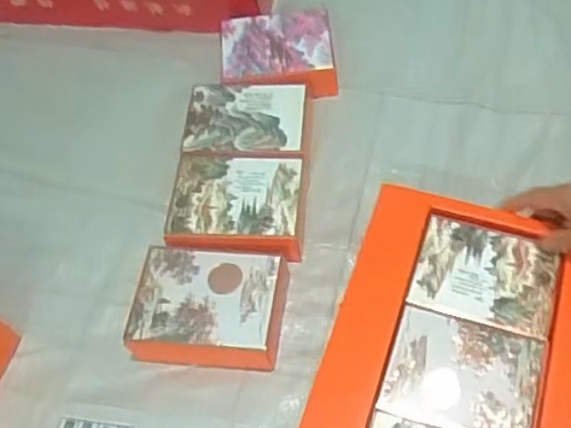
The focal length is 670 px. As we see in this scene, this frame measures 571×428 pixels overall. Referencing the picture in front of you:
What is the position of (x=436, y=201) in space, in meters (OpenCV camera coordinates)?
(0.146, -0.012, 0.639)

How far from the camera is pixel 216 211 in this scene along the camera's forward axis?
663 mm

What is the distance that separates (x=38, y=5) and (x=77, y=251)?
0.32 meters

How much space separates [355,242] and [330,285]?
53 mm

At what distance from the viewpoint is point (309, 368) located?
2.044ft

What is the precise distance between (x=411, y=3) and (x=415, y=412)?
2.024 ft

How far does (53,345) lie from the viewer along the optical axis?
0.66 meters

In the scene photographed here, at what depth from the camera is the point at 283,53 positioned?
2.485 ft

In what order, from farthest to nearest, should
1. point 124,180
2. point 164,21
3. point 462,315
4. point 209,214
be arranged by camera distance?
1. point 164,21
2. point 124,180
3. point 209,214
4. point 462,315

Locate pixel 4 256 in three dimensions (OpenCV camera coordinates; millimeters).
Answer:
(-278, 42, 715)

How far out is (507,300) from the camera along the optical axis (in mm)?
583

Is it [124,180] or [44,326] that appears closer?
[44,326]

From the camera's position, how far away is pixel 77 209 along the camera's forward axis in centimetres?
73.9

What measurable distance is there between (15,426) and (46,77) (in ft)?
1.31

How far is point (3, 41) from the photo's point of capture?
33.50 inches

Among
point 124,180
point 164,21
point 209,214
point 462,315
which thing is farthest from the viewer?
point 164,21

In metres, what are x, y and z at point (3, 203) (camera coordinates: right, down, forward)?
(-0.293, -0.012, 0.750)

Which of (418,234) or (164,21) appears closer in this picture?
(418,234)

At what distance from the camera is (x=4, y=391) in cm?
63.4

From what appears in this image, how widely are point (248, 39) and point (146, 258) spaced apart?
282mm

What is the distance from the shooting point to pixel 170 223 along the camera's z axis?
660mm

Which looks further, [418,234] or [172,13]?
[172,13]

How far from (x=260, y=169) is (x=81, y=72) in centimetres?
27.6
